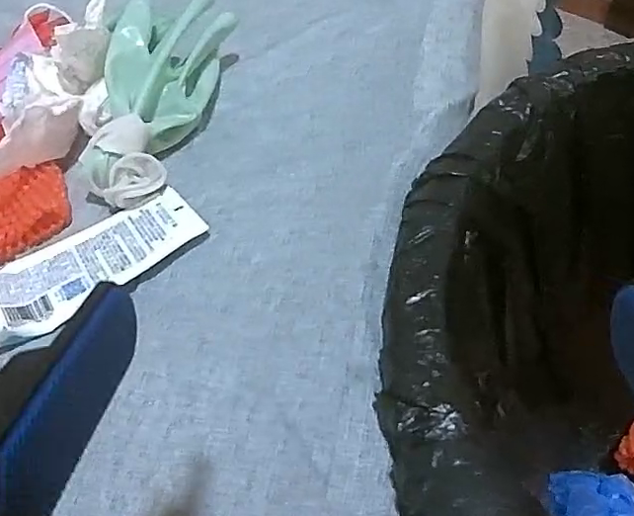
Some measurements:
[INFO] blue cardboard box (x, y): Blue cardboard box not visible
